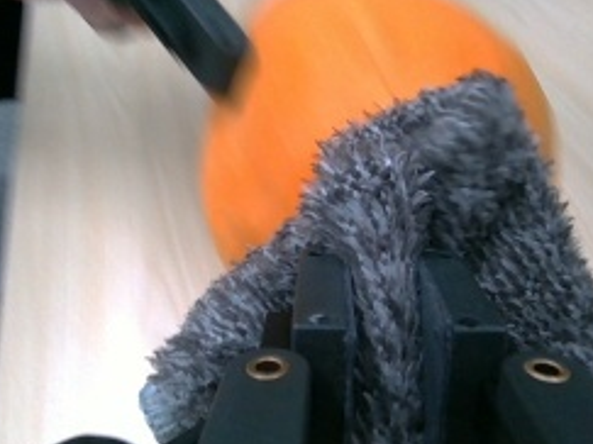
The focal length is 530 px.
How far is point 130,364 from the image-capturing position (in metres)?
0.22

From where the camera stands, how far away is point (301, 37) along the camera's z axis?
14.3cm

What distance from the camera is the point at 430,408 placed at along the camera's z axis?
0.254 feet

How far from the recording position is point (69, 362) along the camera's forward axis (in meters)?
0.22

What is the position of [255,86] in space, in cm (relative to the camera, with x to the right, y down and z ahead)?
(-1.1, -3.8, 15.0)

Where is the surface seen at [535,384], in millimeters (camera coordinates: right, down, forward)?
(30, 20, 63)

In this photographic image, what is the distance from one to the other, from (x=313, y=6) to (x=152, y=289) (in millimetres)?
149

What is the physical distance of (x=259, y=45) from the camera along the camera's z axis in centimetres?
15.3

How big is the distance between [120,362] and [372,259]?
165 millimetres

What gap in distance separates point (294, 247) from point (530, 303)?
0.04 metres

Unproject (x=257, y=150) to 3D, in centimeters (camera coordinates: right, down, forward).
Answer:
(-1.1, -2.0, 14.9)

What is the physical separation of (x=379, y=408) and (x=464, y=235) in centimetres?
3.5

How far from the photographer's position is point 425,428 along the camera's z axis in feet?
0.26

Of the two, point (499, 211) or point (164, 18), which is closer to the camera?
point (499, 211)

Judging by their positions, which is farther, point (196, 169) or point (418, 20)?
point (196, 169)

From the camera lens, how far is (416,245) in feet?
0.30

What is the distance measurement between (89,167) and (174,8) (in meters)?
0.18

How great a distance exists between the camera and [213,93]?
0.16m

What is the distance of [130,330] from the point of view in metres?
0.23

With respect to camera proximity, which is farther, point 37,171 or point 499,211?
point 37,171

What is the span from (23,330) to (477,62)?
21.3 cm

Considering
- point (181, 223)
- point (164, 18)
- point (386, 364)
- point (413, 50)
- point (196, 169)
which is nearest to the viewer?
point (386, 364)

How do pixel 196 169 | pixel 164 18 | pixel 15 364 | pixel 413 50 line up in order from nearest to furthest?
pixel 413 50
pixel 164 18
pixel 15 364
pixel 196 169
